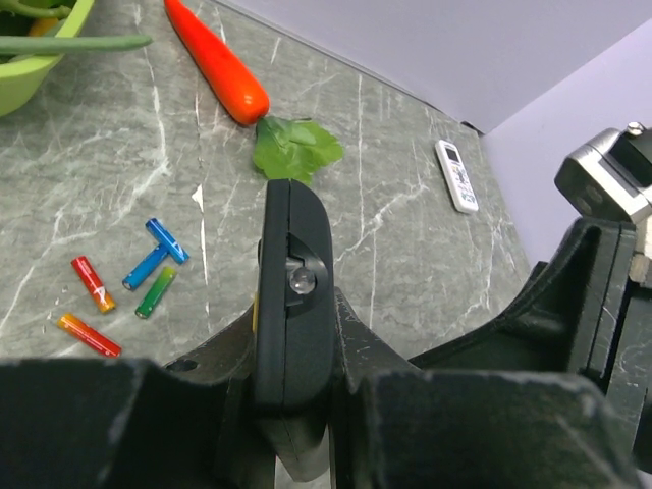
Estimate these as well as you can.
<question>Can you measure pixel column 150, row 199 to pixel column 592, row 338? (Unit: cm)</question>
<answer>32.4cm.</answer>
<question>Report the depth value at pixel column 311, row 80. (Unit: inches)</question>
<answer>21.7in.</answer>
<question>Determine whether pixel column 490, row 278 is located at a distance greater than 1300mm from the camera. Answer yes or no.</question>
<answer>No.</answer>
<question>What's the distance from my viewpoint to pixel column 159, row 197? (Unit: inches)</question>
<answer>13.5in.</answer>
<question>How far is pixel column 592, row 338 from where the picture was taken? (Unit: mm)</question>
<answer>121mm.</answer>
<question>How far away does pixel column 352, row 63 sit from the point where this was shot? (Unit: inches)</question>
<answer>25.7in.</answer>
